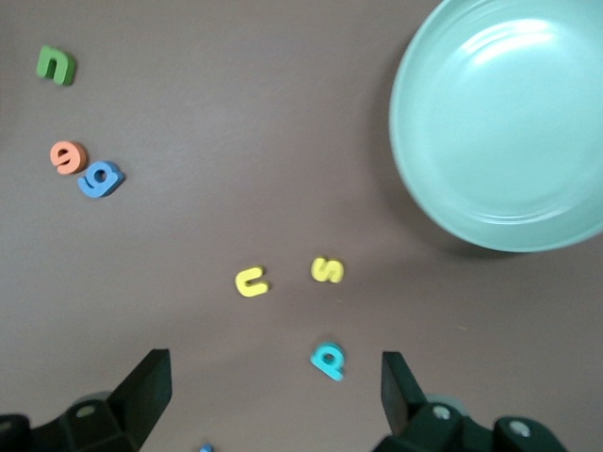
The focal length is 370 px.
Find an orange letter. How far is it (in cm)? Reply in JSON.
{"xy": [68, 155], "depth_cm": 29.8}
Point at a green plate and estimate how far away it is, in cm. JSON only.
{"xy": [509, 121], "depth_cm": 27.3}
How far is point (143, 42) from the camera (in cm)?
28.5
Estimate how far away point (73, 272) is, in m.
0.326
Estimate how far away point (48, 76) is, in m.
0.289
